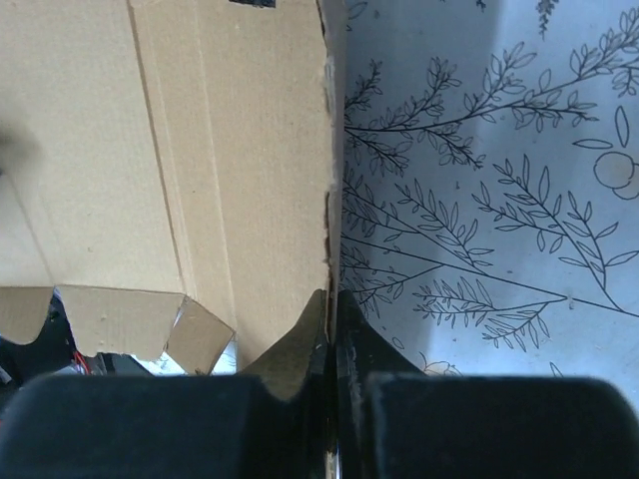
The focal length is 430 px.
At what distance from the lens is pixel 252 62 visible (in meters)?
0.15

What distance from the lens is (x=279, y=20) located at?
5.61 inches

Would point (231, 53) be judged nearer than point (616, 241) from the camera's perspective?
No

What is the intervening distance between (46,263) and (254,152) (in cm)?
14.4

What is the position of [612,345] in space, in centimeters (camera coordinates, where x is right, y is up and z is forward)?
(8.4, -3.1, 12.0)

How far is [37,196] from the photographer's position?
0.21 m

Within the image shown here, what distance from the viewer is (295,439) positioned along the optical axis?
0.166 feet

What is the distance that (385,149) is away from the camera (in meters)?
0.15

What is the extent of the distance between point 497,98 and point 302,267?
0.10 m

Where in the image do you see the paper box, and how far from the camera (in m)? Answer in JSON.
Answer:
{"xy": [209, 150], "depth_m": 0.173}

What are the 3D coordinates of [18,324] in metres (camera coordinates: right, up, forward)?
(-0.170, -0.048, 0.248)

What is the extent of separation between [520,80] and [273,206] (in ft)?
0.31

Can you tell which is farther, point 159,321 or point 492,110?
point 159,321

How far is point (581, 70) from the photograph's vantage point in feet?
0.34

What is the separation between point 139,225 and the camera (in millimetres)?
207

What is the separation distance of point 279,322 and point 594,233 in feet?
0.43

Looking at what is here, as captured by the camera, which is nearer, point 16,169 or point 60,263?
point 16,169

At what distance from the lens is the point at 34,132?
193 mm
